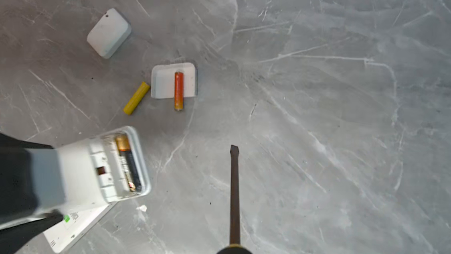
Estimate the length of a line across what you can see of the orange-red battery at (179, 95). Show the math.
True size ≈ 4.3 cm
Edges: (179, 72), (179, 110)
Apparent size = 110 - 72 = 38 px
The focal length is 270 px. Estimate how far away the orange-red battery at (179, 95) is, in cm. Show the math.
Distance from the camera = focal length · true size / apparent size = 270 · 4.3 / 38 = 30.6 cm
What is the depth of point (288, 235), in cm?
28.6
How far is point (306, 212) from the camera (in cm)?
28.5
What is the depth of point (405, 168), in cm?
26.9
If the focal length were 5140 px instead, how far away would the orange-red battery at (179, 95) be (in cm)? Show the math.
Distance from the camera = focal length · true size / apparent size = 5140 · 4.3 / 38 = 581.6 cm
